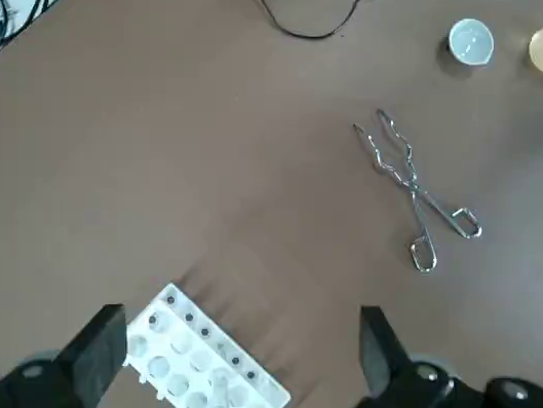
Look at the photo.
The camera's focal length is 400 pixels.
fingertips to the white test tube rack at (206, 362) along approach axis - 0.250 metres.
the white test tube rack at (206, 362) vert. offset from the gripper axis, wrist cam - Down: 0.176 metres.
the white test tube rack at (206, 362) left-right relation to gripper - Left.
